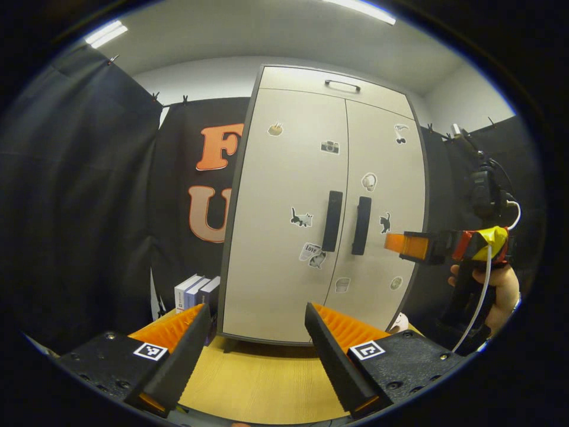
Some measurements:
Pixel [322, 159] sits 17.4 inches from the camera.
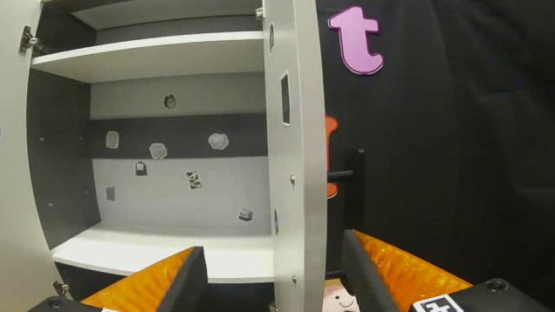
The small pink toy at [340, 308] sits 8.0 inches from the camera.
